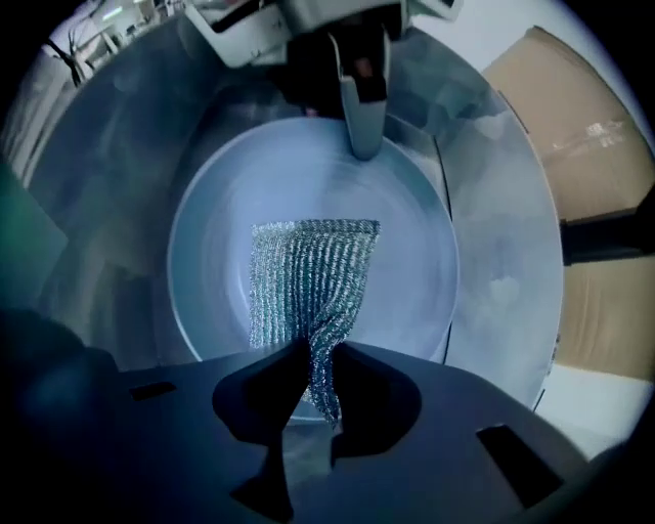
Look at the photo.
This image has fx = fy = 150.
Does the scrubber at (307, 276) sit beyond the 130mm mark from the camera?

no

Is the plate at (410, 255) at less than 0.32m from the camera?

yes

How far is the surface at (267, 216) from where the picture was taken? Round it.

Its depth is about 13cm.

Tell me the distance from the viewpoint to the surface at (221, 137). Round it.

The surface at (221, 137) sits about 12cm away.

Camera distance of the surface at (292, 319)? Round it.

10cm.

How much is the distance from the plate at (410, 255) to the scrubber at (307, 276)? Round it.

Somewhere around 12cm.

